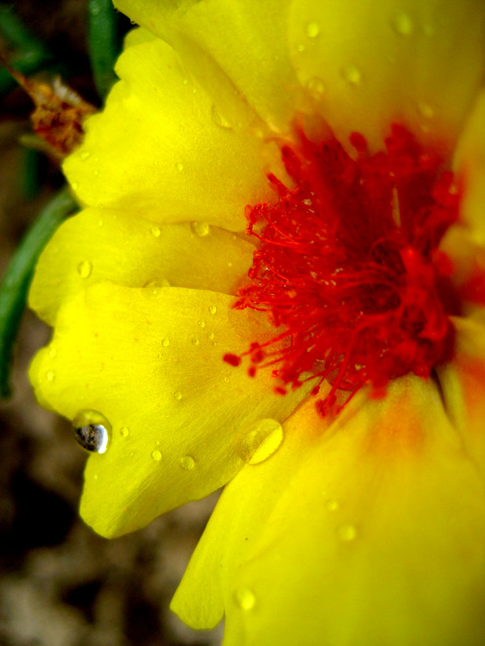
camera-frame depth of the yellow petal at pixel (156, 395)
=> about 4.4 cm
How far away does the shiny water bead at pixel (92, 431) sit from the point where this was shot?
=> about 4.5 cm
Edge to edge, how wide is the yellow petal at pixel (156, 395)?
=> about 1.3 cm
